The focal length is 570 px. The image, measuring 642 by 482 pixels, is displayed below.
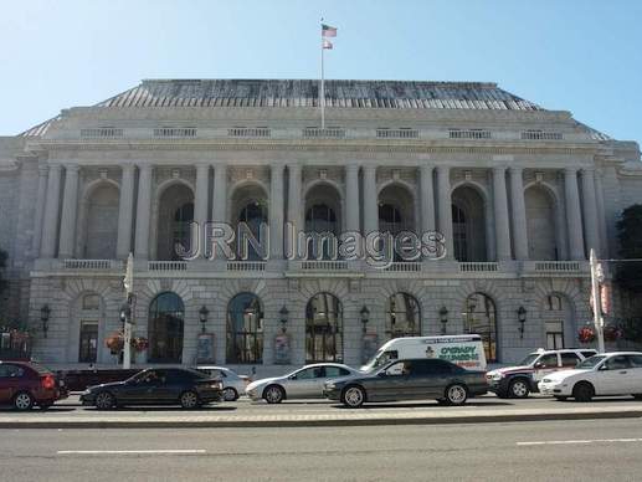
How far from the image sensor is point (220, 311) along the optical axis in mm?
42102

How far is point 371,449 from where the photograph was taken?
10.7 meters

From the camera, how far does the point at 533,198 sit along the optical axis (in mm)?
48930

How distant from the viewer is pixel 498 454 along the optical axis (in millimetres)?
10108

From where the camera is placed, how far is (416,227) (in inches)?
1820

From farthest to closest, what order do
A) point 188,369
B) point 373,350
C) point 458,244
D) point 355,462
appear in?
point 458,244 → point 373,350 → point 188,369 → point 355,462

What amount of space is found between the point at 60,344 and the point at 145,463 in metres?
35.7

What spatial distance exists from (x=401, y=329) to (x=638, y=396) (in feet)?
71.4

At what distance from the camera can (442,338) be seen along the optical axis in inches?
1119

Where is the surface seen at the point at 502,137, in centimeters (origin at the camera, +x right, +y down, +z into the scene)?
(1474, -843, 4647)

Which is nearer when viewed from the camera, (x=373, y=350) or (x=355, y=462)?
(x=355, y=462)

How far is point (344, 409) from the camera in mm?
18562

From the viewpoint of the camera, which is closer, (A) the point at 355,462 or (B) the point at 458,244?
(A) the point at 355,462

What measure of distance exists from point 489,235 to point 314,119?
18.4m

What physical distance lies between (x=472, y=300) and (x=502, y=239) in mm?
5414

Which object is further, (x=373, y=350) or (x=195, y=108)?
(x=195, y=108)

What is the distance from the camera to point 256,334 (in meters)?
42.6

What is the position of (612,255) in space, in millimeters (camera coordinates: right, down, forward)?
(24528, 1199, 48191)

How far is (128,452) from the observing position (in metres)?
10.3

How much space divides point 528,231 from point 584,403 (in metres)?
29.8

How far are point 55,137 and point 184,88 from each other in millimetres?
16618

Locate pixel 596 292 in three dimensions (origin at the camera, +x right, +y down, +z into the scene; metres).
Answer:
(16.44, 3.07, 34.18)

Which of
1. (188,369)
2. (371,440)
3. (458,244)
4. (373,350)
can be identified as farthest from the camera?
(458,244)
